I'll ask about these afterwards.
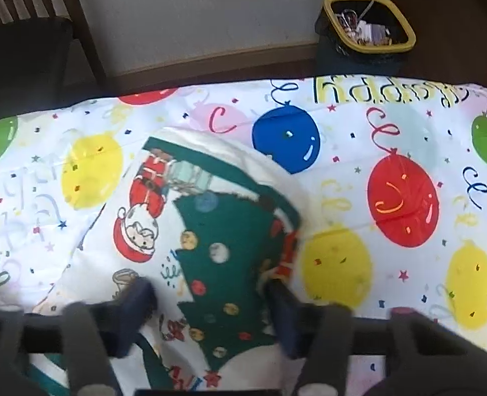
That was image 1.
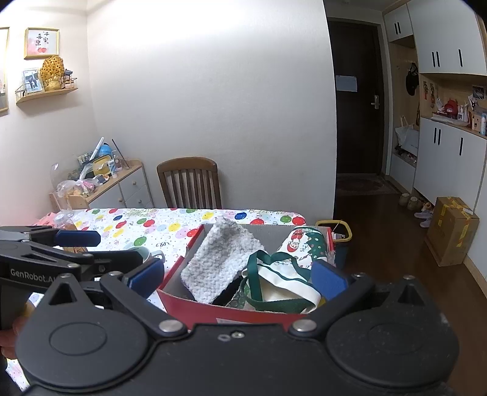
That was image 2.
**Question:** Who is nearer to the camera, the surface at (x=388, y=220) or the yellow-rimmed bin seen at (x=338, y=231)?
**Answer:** The yellow-rimmed bin seen at (x=338, y=231)

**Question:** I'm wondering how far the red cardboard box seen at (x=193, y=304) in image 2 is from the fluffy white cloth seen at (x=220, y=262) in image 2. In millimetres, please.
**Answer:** Approximately 97 mm

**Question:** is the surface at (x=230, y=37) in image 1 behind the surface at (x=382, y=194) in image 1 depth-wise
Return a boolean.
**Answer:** True

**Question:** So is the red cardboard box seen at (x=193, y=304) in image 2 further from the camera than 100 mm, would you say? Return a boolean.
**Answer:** True

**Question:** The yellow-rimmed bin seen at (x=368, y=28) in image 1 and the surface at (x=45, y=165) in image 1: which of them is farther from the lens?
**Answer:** The yellow-rimmed bin seen at (x=368, y=28) in image 1

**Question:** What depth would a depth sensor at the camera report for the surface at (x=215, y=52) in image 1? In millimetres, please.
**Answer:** Approximately 1070 mm

